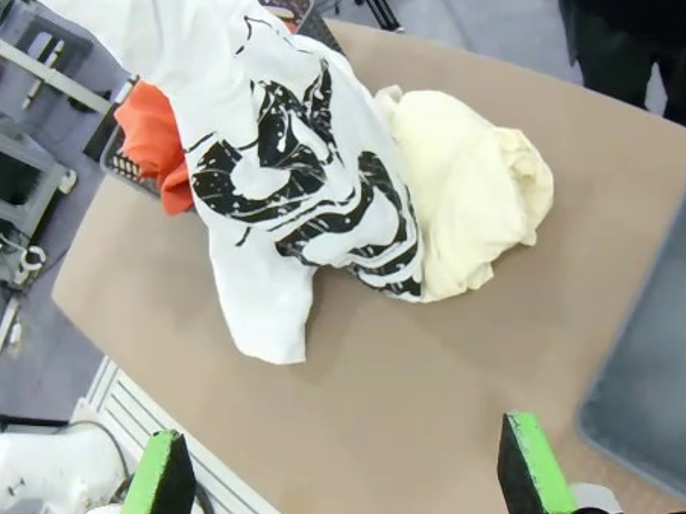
depth at point 40,366: 214.2 cm
straight-line distance point 170,169 to point 677,172: 55.7 cm
point 40,366 / point 673,379 distance: 238.6 cm
